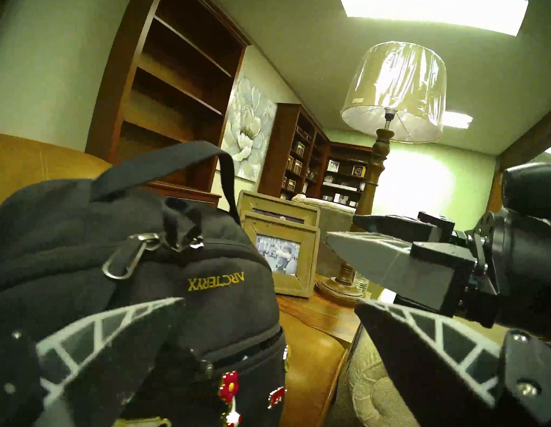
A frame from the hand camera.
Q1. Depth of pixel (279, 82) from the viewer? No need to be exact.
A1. 3.3 m

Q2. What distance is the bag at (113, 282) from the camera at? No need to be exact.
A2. 0.1 m

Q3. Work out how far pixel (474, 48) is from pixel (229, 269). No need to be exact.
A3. 2.7 m

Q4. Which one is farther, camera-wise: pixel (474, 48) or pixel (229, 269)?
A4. pixel (474, 48)

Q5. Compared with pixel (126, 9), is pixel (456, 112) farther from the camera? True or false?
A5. true

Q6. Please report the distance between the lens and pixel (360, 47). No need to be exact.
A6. 2.4 m

